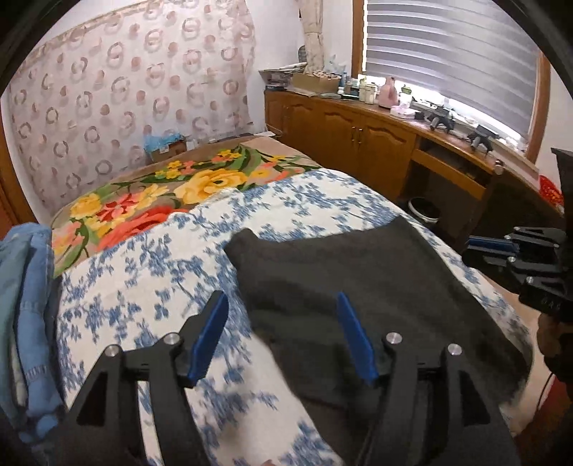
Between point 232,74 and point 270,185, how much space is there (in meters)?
1.844

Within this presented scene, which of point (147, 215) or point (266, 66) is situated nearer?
point (147, 215)

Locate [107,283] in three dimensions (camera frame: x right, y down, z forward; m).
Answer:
(-0.215, 0.055, 0.200)

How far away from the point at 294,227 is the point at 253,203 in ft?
0.246

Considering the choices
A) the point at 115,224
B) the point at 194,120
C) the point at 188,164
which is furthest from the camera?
the point at 194,120

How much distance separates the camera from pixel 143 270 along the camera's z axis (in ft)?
0.712

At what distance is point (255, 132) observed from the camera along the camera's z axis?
202.3cm

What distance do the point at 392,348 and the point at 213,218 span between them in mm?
265

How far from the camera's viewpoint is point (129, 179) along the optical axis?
0.972m

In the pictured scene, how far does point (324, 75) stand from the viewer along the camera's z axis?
1406mm

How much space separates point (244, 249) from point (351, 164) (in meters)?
1.395

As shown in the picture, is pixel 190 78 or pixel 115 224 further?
pixel 190 78

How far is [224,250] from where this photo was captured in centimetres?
24.0

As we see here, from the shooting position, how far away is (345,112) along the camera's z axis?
1237mm

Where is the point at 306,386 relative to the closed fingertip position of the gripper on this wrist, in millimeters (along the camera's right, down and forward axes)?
(16, 72, 2)

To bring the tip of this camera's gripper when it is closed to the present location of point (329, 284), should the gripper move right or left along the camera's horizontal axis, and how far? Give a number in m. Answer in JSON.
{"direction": "right", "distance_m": 0.040}

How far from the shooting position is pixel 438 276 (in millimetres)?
202

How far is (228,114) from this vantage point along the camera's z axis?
5.698 feet

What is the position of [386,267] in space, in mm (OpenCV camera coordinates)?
(107, 30, 212)

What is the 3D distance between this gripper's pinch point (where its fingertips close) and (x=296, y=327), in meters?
0.044

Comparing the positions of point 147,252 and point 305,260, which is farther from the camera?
point 147,252

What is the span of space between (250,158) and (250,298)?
103.0 cm

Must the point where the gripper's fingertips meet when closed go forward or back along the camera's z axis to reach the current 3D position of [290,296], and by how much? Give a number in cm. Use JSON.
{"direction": "forward", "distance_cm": 4.0}

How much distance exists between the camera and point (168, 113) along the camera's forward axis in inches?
57.28

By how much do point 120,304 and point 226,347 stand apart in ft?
0.436

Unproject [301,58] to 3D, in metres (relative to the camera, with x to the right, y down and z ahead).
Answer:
(0.173, -1.810, 1.666)

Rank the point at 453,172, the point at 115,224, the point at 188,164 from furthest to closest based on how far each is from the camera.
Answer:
the point at 188,164 → the point at 453,172 → the point at 115,224
